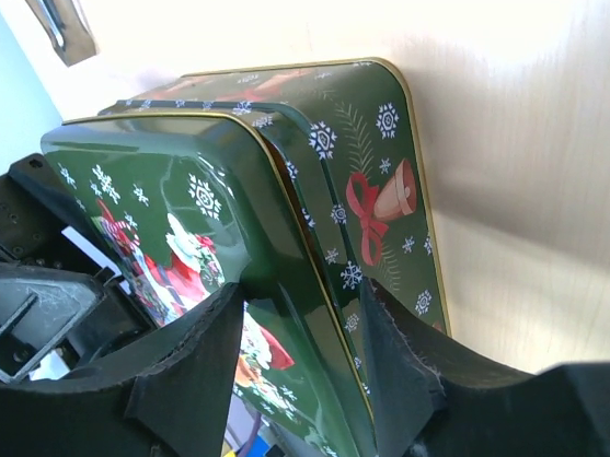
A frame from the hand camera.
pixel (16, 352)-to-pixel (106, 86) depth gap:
0.143 m
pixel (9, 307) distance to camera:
0.221 m
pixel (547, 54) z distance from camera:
0.107 m
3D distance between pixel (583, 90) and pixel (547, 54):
0.013 m
